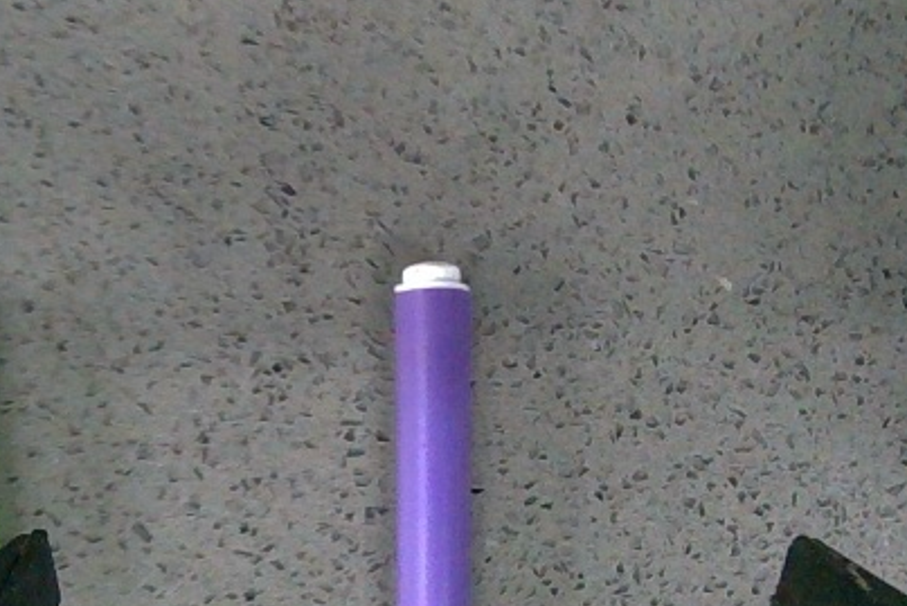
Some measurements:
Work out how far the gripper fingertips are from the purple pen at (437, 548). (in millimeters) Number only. 80
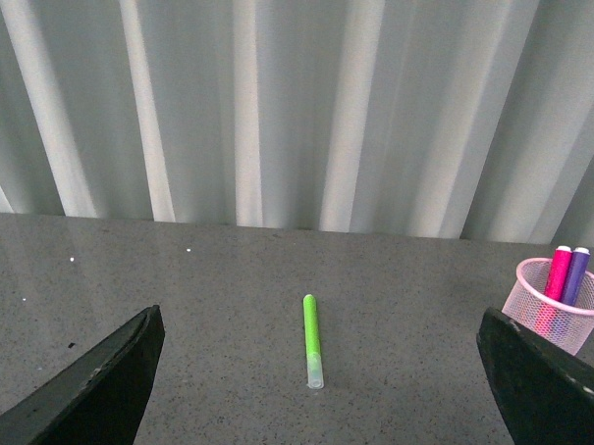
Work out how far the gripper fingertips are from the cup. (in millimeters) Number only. 392
